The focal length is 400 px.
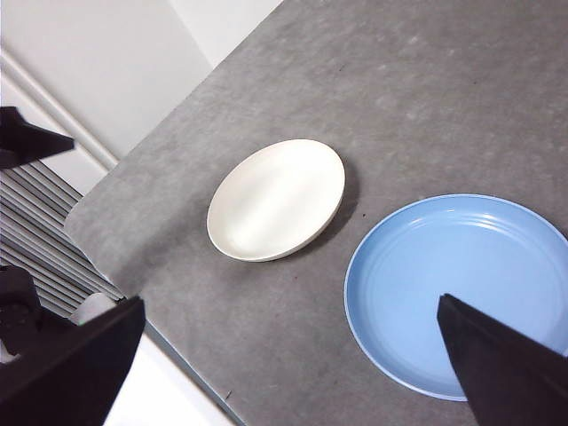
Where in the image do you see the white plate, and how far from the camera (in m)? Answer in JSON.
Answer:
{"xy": [276, 198], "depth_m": 0.550}

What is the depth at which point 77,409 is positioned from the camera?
3.59 inches

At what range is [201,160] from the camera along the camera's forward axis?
26.95 inches

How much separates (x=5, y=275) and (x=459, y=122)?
56.5cm

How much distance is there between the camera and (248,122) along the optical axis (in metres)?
0.693

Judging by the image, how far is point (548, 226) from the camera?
351 millimetres

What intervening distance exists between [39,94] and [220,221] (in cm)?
95.2

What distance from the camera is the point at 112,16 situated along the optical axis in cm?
121.3

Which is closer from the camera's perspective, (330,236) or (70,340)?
(70,340)

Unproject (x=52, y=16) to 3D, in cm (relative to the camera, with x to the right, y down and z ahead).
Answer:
(-66.3, -54.4, 111.3)

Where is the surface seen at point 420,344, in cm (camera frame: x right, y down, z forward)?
(11.5, 11.9, 35.8)

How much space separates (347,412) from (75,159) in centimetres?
126.5

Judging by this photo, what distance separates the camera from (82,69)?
1.217 meters

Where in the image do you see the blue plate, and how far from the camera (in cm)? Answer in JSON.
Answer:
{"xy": [461, 289], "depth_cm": 37.1}

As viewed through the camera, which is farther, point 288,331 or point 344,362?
point 288,331

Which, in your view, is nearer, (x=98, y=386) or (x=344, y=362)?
(x=98, y=386)

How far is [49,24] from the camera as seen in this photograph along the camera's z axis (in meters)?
1.114

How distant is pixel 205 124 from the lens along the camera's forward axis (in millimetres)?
749

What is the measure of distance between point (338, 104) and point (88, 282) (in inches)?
52.85
